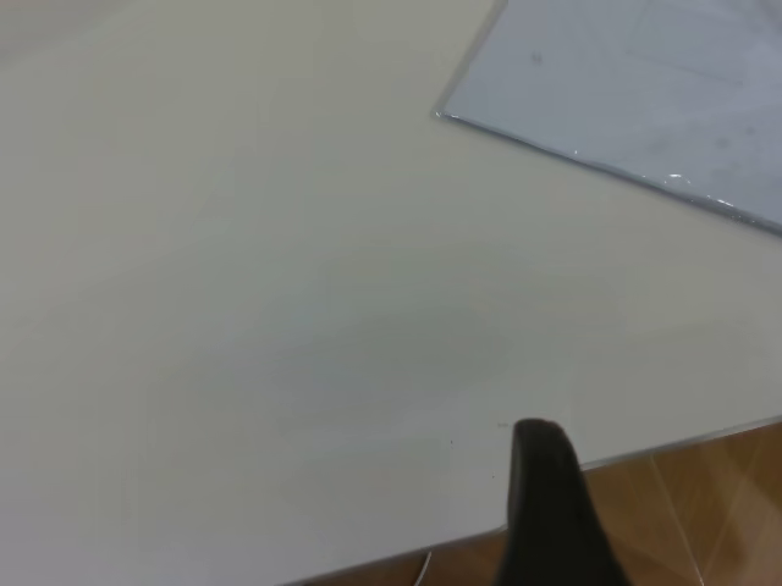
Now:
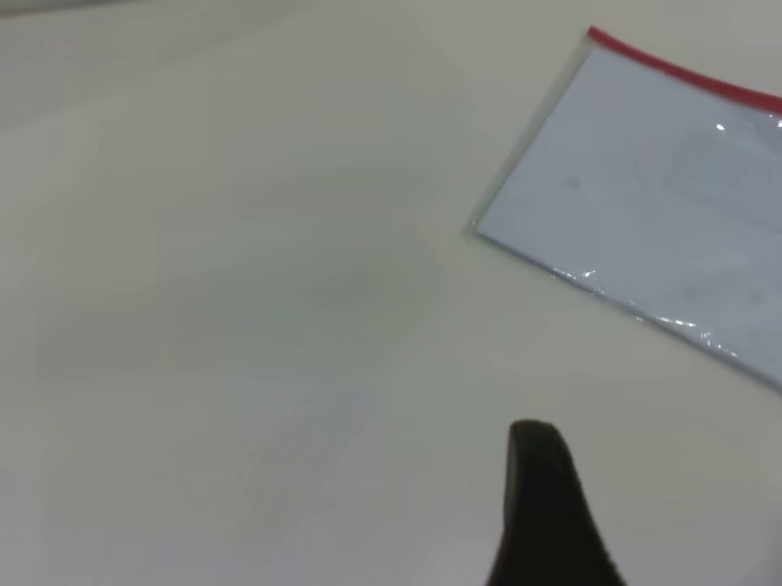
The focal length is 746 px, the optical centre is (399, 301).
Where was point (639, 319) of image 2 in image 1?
[611, 175]
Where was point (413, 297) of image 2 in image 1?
[387, 180]
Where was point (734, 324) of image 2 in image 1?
[707, 169]
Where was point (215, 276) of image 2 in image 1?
[193, 181]
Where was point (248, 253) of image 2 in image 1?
[223, 157]
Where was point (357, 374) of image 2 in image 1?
[337, 255]
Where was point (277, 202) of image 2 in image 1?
[248, 108]
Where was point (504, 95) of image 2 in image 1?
out of view
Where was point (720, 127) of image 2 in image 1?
out of view
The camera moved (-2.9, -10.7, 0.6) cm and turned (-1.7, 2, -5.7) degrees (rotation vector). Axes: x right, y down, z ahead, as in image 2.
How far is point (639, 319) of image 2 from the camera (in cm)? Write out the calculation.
Match in image 1: (611, 175)
Lens distortion: small
Corrected for the turn = (611, 175) rotated by (1.7, -2, 5.7) degrees = (597, 174)
Shift in y = 174 - 319 = -145 px
Pixels from centre = 174 - 301 = -127 px
Depth = (focal length * move down - pixels from centre * move ahead) / shift = (746 * (-10.7) - (-127) * 0.6) / (-145) = (-7982.2 - (-76.2)) / (-145) = -7906 / (-145) = 54.5 cm
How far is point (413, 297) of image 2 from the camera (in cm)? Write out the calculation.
Match in image 1: (387, 180)
Lens distortion: small
Corrected for the turn = (387, 180) rotated by (1.7, -2, 5.7) degrees = (374, 155)
Shift in y = 155 - 297 = -142 px
Pixels from centre = 155 - 301 = -146 px
Depth = (focal length * move down - pixels from centre * move ahead) / shift = (746 * (-10.7) - (-146) * 0.6) / (-142) = (-7982.2 - (-87.6)) / (-142) = -7894.6 / (-142) = 55.6 cm
